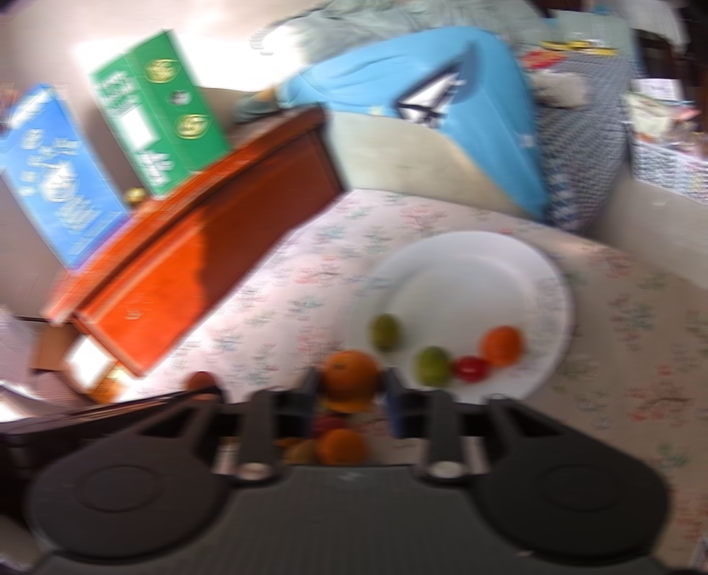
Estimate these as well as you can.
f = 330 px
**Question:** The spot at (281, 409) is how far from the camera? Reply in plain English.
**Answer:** I'd estimate 3.7 inches.

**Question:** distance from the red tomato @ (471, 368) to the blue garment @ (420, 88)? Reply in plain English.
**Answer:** ~11.4 inches

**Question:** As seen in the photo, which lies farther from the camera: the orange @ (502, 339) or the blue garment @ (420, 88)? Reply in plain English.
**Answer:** Farther: the blue garment

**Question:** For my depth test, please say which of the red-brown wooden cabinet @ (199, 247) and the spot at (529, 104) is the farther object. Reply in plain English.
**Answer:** It's the red-brown wooden cabinet @ (199, 247).

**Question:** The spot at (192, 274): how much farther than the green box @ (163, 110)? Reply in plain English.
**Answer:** Estimated 4.8 inches.

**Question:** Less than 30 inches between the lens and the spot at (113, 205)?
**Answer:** Yes.

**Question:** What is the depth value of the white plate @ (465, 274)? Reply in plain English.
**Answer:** I'd say 12.1 inches.

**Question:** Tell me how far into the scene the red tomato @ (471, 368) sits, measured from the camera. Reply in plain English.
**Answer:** Estimated at 8.8 inches.

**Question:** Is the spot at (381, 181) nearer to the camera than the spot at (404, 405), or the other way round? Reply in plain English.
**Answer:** The spot at (404, 405), by the look of it.

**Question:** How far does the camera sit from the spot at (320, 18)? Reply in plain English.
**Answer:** Somewhere near 23.2 inches.

